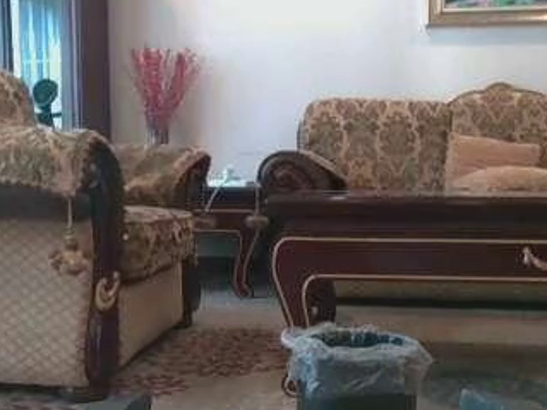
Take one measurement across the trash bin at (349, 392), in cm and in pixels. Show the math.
Physical size ≈ 20.0 cm
Edges: (295, 392), (417, 392)
Size in pixels = 417 - 295 = 122 px
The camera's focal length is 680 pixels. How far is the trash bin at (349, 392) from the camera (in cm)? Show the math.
Depth = focal length · physical size / size in pixels = 680 · 20.0 / 122 = 111.5 cm
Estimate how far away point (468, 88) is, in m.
3.57
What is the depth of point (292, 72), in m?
3.69
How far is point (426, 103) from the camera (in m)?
3.38
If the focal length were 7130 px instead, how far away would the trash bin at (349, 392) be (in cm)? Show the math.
Depth = focal length · physical size / size in pixels = 7130 · 20.0 / 122 = 1168.9 cm
